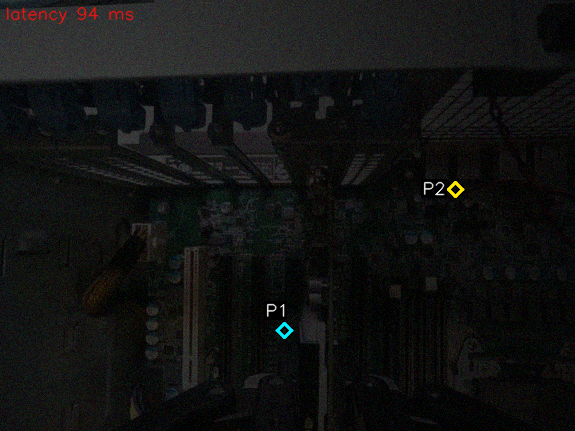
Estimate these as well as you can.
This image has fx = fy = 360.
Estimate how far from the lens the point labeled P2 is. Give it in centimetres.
Approx. 21.5 cm.

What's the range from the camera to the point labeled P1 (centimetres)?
Approx. 22.0 cm.

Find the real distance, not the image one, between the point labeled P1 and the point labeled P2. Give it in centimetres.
Approx. 13.7 cm.

